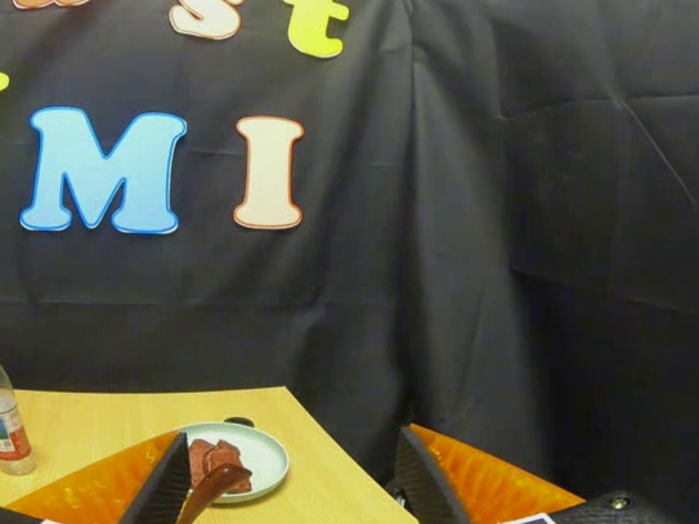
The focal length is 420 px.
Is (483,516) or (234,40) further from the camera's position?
(234,40)

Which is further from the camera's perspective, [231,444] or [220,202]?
[220,202]

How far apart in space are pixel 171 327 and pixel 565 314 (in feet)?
2.648

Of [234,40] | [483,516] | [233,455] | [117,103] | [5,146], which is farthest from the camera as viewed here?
[234,40]

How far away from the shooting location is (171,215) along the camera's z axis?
2.697ft

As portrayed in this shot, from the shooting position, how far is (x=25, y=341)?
2.170 feet

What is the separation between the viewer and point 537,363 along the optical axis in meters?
0.763

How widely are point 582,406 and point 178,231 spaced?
3.026 feet

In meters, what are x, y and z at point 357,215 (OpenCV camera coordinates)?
(0.020, -0.128, 1.010)

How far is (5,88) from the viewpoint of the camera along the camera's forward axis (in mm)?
585

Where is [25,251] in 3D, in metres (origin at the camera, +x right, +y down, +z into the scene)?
(-0.658, -0.024, 0.660)

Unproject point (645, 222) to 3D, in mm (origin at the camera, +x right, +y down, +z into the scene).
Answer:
(516, -75, 578)

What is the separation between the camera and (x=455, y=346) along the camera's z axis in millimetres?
840

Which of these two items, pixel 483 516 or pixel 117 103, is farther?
pixel 117 103

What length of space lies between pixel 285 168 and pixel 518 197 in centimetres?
53.4

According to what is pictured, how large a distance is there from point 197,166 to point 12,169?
0.420 m

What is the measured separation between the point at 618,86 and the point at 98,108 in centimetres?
106.6

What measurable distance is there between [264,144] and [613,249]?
30.83 inches

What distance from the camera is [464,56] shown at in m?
0.940

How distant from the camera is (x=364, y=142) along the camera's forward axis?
1.036 metres

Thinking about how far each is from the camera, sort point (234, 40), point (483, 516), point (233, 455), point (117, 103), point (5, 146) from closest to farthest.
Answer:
point (483, 516) < point (233, 455) < point (5, 146) < point (117, 103) < point (234, 40)

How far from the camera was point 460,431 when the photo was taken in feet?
2.650

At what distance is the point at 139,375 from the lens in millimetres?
791
